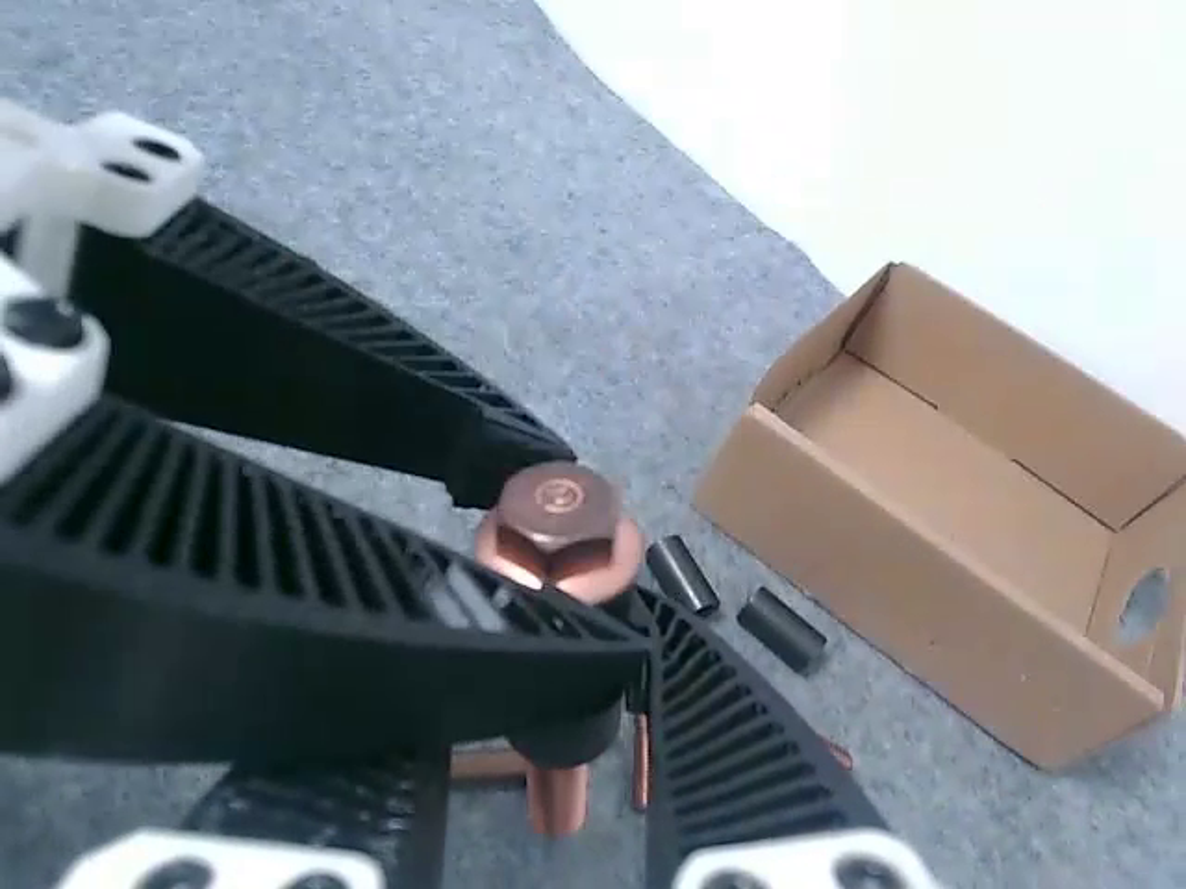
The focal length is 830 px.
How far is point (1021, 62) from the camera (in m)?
0.434
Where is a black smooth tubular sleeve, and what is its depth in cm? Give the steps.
Pixel: (768, 619)
Edges: (748, 601), (820, 663)
Span in pixels = sqrt((820 - 748)^2 + (663 - 601)^2) = 95 px
Real span ≈ 3.7 cm
Distance = focal length * real span / span in pixels = 830 * 3.7 / 95 = 32.3 cm
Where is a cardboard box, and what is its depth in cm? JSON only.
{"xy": [966, 499], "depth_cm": 44.4}
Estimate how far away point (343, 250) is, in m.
0.430
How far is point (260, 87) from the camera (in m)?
0.505
